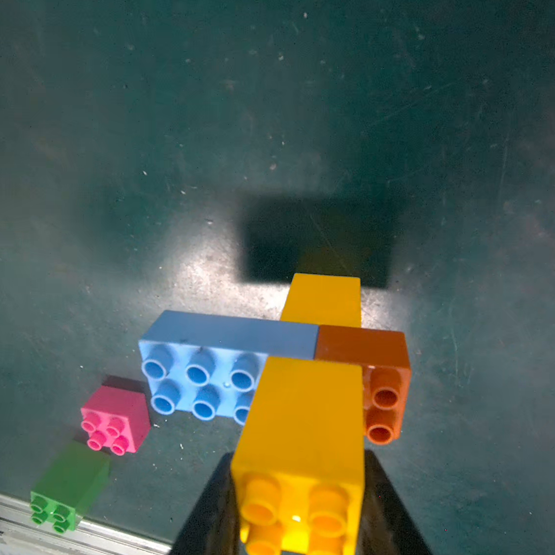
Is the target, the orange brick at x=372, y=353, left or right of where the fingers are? right
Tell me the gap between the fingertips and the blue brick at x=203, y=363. 4 cm
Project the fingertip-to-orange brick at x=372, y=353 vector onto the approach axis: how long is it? 2 cm
